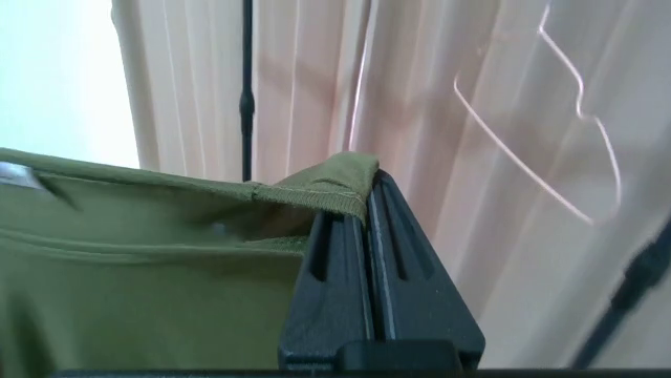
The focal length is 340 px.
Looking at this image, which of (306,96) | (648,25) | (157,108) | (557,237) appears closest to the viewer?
(648,25)

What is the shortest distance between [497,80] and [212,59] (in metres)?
0.800

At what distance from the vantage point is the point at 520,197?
733 mm

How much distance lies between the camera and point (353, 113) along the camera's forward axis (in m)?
0.852

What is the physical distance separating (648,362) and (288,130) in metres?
0.971

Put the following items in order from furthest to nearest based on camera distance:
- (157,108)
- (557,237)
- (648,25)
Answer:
1. (157,108)
2. (557,237)
3. (648,25)

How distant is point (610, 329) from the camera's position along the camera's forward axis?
0.430 m

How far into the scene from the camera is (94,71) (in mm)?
1420

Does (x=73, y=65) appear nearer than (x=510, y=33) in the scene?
No

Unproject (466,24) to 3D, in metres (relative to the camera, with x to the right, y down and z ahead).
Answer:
(0.257, -0.315, 0.660)

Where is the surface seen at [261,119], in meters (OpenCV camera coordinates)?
(-0.214, -0.208, 1.038)

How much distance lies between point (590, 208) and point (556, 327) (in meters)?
0.311

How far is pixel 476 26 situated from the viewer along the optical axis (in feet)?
2.152

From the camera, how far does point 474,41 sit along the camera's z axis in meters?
0.667

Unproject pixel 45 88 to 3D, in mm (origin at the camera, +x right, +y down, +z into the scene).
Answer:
(-1301, -451, 1549)

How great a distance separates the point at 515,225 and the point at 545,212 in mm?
66

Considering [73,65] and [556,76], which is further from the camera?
[73,65]

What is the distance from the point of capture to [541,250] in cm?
75.5

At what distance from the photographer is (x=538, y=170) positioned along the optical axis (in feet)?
2.279

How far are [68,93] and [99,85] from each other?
212 millimetres

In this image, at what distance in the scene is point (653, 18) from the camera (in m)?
0.534

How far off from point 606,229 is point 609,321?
1.063 feet

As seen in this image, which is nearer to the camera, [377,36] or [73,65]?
[377,36]
